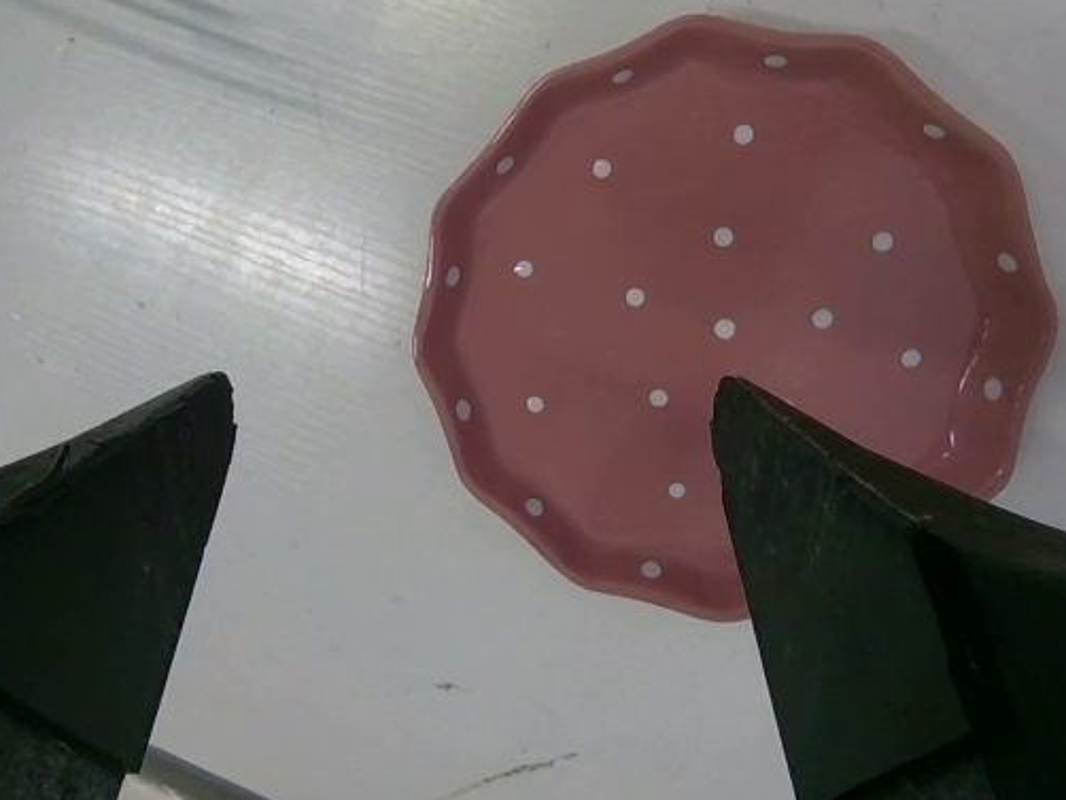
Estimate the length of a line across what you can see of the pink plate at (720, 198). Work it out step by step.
Real span: about 19.6 cm
Edges: (449, 441), (1014, 166)
Apparent span = sqrt((1014 - 449)^2 + (441 - 166)^2) = 628 px
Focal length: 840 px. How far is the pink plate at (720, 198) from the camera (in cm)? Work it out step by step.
Depth = focal length * real span / apparent span = 840 * 19.6 / 628 = 26.2 cm
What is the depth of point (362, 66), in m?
0.29
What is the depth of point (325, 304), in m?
0.31
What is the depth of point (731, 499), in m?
0.14
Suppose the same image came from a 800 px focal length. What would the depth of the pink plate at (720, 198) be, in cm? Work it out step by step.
Depth = focal length * real span / apparent span = 800 * 19.6 / 628 = 25.0 cm
